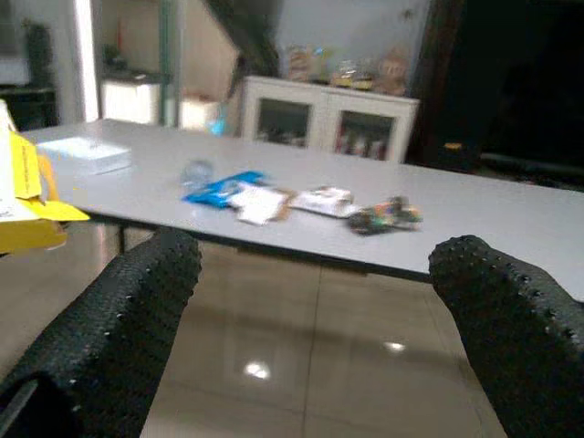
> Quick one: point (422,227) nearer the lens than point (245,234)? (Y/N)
N
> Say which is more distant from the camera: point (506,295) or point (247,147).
Point (247,147)
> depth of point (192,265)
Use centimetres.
9.6 centimetres
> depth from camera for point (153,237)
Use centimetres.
9.0 centimetres
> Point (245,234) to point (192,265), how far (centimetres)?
39.5 centimetres
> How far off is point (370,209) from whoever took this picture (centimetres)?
55.0 centimetres
